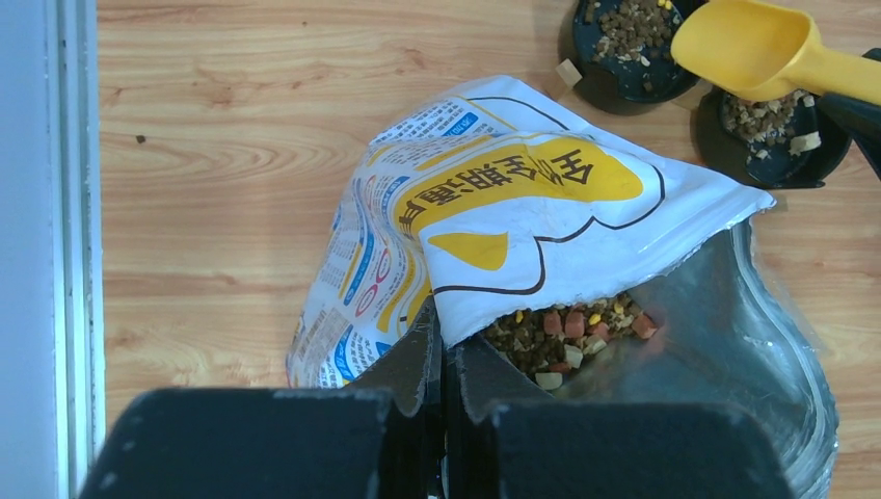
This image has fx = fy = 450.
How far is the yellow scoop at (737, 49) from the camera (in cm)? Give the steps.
Physical size: about 12.2 cm
Opposite edges: (671, 47), (845, 53)
Size in the image = sqrt((845 - 671)^2 + (53 - 47)^2) = 174 px
Depth = focal length * physical size / size in the image = 450 * 12.2 / 174 = 31.6 cm
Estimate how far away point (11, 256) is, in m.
0.396
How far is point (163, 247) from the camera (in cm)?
40.7
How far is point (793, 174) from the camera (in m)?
0.414
